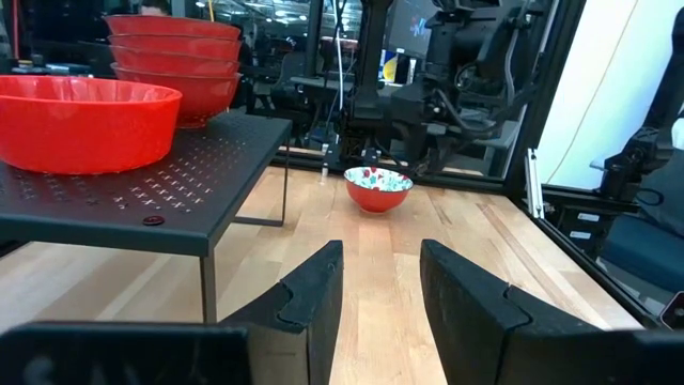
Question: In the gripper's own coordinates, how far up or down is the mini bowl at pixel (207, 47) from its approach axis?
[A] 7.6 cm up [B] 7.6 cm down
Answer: [A]

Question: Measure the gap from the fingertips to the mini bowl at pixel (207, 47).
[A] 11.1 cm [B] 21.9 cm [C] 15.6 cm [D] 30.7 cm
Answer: [D]

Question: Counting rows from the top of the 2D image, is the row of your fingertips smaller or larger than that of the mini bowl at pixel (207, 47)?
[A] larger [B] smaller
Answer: [A]

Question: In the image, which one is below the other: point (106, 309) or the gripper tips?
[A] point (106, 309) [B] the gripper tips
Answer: [A]

